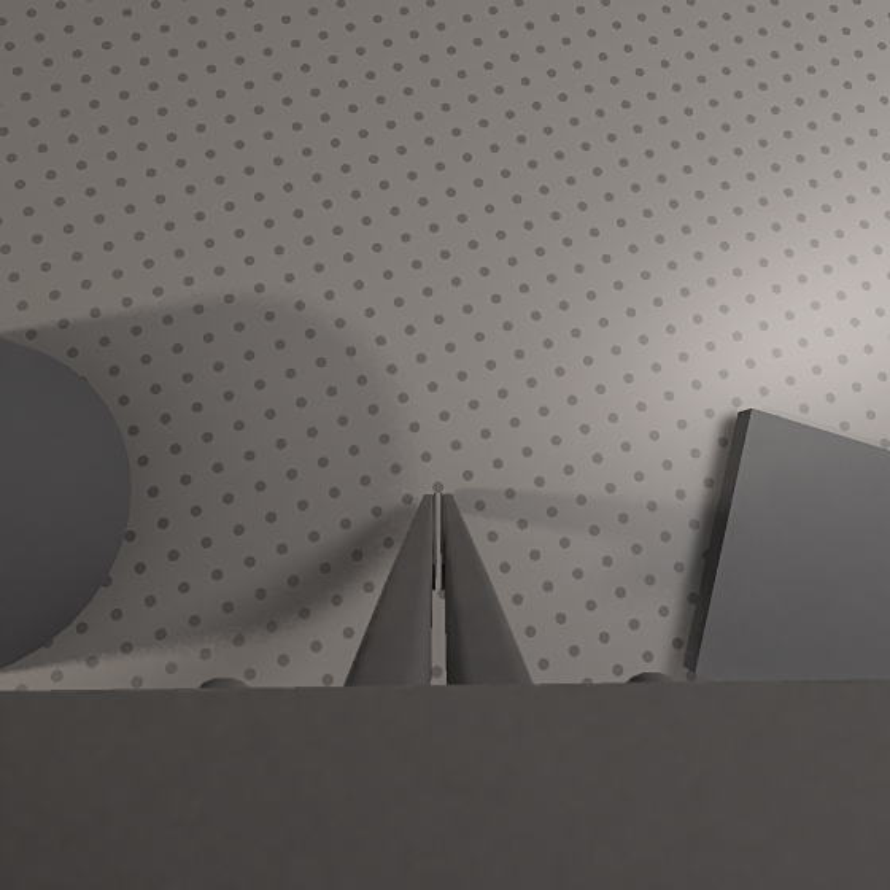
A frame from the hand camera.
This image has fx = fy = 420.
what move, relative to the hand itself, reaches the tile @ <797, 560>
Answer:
10.0 cm right, 1.5 cm down and 0.6 cm back.
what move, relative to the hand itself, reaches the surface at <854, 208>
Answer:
13.6 cm right, 8.3 cm up and 4.4 cm forward.
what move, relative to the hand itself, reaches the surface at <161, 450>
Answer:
7.9 cm left, 1.3 cm up and 0.8 cm forward.
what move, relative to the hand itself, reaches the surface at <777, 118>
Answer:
11.4 cm right, 11.3 cm up and 5.7 cm forward.
